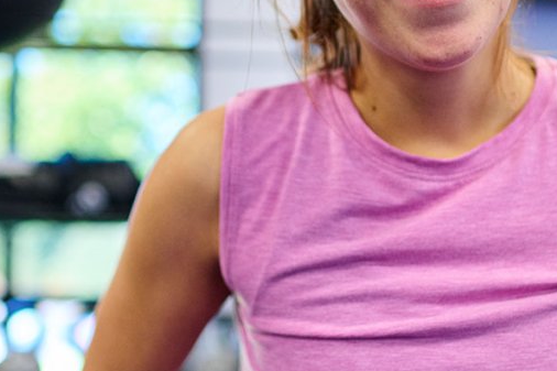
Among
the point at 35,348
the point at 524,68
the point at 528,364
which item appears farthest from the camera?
the point at 35,348

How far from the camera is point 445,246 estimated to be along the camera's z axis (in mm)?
875

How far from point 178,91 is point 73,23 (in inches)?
19.8

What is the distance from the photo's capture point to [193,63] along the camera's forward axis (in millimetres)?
3912

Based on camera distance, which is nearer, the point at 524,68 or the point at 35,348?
the point at 524,68

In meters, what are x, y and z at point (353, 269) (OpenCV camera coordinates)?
(0.07, 0.07, 0.89)

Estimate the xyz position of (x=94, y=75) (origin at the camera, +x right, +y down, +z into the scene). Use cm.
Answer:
(-72, -43, 402)

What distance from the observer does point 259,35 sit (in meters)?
3.72

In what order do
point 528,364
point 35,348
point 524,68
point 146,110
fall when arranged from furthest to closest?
point 146,110 > point 35,348 > point 524,68 > point 528,364

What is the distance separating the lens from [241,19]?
3878 mm

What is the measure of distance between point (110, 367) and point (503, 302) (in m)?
0.37

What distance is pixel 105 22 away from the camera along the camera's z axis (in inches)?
138

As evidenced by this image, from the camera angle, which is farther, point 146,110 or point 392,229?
point 146,110

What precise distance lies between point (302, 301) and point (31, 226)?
126 inches

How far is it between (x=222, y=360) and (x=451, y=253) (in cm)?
244

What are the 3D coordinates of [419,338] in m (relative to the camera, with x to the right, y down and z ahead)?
(0.12, 0.13, 0.85)

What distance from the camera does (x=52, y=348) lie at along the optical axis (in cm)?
350

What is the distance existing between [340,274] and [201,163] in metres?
0.16

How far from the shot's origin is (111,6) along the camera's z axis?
413cm

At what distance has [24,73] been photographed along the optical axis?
3.97 meters

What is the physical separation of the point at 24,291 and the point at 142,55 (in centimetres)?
101

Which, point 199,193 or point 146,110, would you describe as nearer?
point 199,193

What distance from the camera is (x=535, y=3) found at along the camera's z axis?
3621 mm
